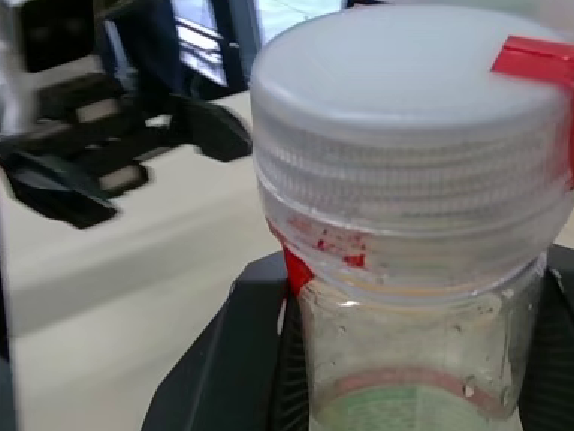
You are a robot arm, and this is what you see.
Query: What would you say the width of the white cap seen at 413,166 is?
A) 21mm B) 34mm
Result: B
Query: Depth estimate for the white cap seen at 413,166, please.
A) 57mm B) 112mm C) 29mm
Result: A
